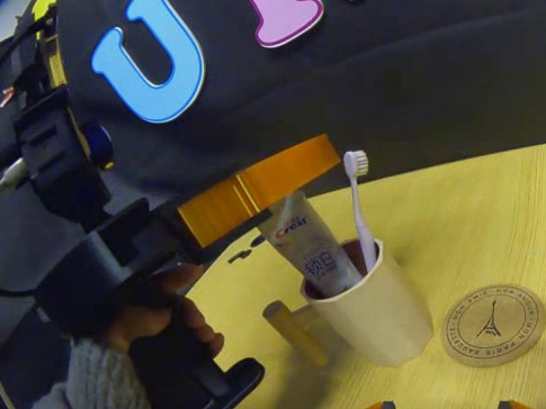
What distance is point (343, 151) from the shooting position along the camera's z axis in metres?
0.611

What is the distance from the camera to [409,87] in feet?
1.497

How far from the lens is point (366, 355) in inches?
10.83

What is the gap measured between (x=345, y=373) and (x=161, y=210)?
0.756 feet

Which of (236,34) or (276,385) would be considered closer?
(276,385)

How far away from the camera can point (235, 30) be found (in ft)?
1.686

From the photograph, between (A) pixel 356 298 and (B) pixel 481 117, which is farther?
(B) pixel 481 117

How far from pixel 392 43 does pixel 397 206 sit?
272 mm

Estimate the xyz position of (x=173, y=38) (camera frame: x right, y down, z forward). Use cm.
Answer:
(-21.5, -32.7, 57.6)

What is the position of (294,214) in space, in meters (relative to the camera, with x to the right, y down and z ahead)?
(0.016, 0.008, 0.273)

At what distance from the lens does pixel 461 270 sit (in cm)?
31.0

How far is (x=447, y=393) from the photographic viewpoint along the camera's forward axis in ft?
0.668

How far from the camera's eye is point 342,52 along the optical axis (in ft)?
1.523

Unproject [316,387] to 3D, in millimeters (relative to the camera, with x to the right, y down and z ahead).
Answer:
(27, 192, 303)

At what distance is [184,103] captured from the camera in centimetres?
67.0

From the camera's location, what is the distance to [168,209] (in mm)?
190

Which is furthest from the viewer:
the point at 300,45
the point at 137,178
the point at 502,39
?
the point at 137,178

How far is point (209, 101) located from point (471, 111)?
0.449 m

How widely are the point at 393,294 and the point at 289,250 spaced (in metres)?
0.090

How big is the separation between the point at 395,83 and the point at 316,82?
0.395ft

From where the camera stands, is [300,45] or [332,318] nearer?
[332,318]

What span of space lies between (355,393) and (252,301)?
0.309m

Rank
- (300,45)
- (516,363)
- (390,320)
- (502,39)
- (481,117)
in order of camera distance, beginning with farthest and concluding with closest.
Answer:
(300,45) > (481,117) > (502,39) > (390,320) > (516,363)
